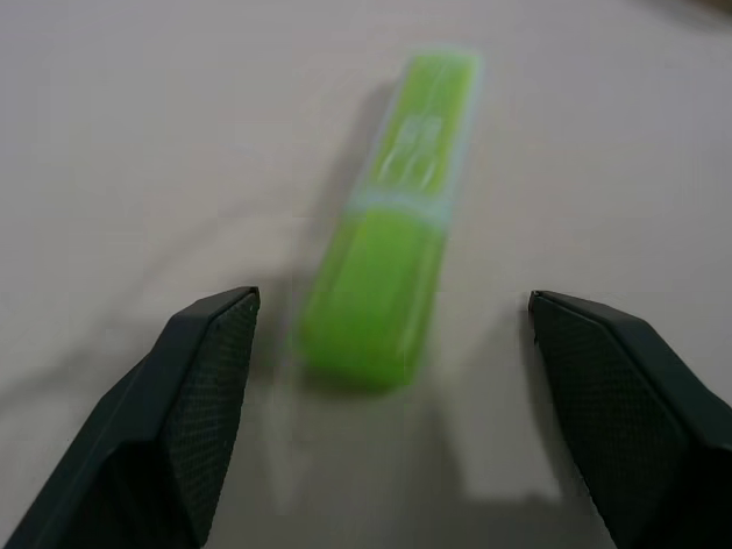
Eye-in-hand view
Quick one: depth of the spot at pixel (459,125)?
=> 111 mm
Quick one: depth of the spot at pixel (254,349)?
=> 100 mm
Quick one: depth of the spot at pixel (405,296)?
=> 86 mm
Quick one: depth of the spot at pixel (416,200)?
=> 97 mm
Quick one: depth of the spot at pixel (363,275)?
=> 87 mm
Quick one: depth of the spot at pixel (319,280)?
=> 90 mm
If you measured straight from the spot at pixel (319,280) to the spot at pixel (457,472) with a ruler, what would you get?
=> 45 mm
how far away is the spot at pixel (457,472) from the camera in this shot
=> 87 mm
